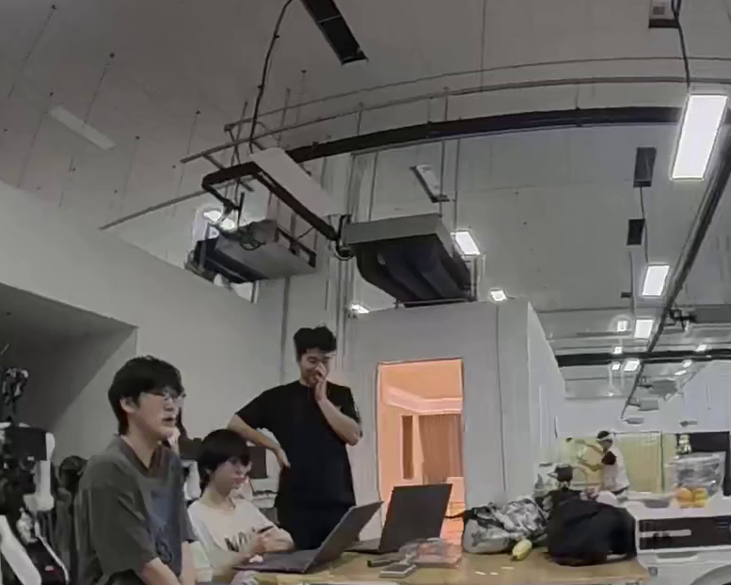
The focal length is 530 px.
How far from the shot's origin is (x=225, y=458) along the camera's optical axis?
6.802ft

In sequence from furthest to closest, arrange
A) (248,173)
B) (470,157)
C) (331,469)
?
1. (470,157)
2. (248,173)
3. (331,469)

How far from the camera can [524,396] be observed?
6.11 m

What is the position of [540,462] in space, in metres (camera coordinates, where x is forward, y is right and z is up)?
(6.186, 2.139, -2.107)

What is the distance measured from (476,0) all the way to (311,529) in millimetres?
4753

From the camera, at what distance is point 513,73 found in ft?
18.13

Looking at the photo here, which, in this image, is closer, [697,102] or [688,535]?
[688,535]

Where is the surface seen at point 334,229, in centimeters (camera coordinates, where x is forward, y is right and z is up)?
(653.9, -38.9, 75.5)

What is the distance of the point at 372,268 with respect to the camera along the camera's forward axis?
6.01 m

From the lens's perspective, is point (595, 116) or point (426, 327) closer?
point (595, 116)

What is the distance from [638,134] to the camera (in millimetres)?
6206

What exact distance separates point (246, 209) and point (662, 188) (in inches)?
223.97

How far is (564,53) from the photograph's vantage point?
202.84 inches

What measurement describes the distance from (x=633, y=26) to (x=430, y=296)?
386.6cm

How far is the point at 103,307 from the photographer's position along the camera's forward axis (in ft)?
15.56

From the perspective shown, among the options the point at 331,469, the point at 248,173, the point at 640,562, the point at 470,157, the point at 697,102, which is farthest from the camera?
the point at 470,157

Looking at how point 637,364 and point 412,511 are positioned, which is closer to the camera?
point 412,511

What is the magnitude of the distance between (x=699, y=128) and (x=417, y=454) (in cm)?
497.9

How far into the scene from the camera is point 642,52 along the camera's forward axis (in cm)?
486.4

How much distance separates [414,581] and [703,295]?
8291 millimetres

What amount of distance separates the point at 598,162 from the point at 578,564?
267.11 inches

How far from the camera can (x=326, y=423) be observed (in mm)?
2552

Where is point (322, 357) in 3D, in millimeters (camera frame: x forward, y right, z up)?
(2565, -207, -298)
